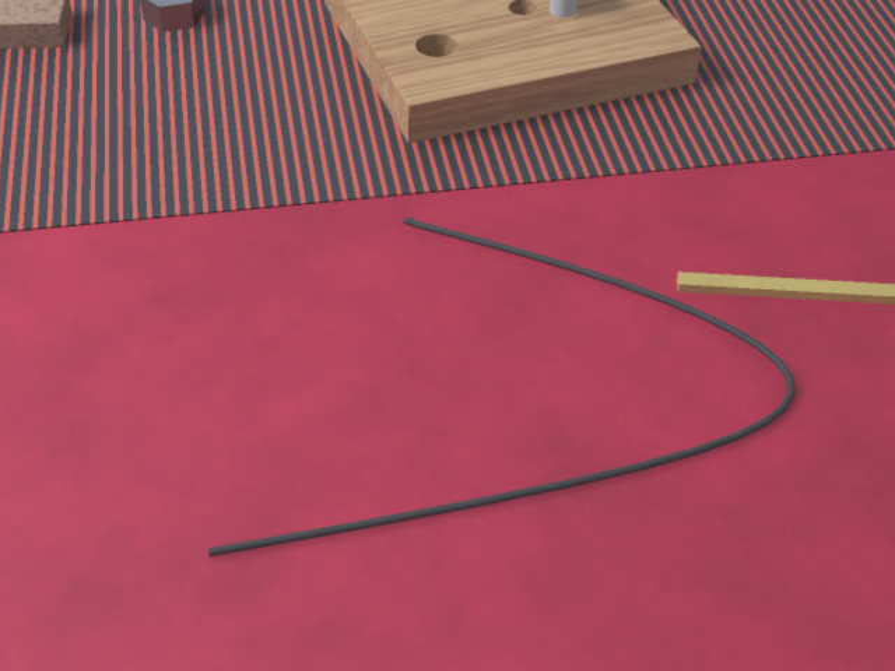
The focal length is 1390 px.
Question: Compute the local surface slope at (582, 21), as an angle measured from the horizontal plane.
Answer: 0 degrees

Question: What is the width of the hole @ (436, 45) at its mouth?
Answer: 2.8 centimetres

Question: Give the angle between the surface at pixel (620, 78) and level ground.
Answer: 90 degrees

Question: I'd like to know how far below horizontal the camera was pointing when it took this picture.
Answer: 44 degrees

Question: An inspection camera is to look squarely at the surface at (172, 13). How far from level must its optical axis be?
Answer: 1 degree

